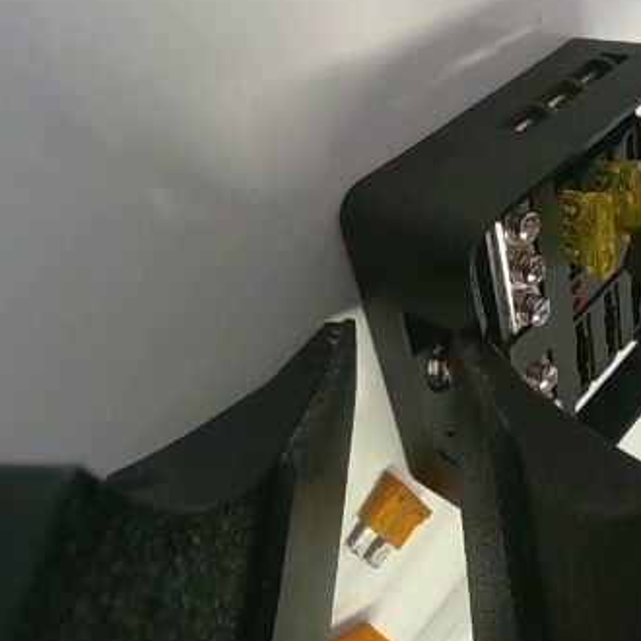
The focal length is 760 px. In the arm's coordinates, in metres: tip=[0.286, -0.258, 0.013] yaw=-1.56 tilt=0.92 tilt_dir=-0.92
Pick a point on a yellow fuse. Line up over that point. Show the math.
Yellow fuse: at (391, 515)
Going straight down, the gripper lands at: (370, 329)
Offset right in the image ≈ 0.009 m
Offset up in the image ≈ -0.053 m
Image right, in the arm's axes = (cos(yaw), sin(yaw)) = (cos(-1.56), sin(-1.56)) = (0.011, -1.000)
Image up, in the arm's axes = (-sin(yaw), cos(yaw)) = (1.000, 0.011)
Move = offset right × image right + offset up × image up = 0.009 × (0.011, -1.000) + (-0.053) × (1.000, 0.011) = (-0.053, -0.010) m
New position = tip + move = (0.286, -0.258) + (-0.053, -0.010) = (0.233, -0.268) m
Distance to move = √((-0.053)² + (-0.010)²) = 0.054 m
Lined up before moving (within 0.02 m)? 0.054 ≥ 0.02, so no
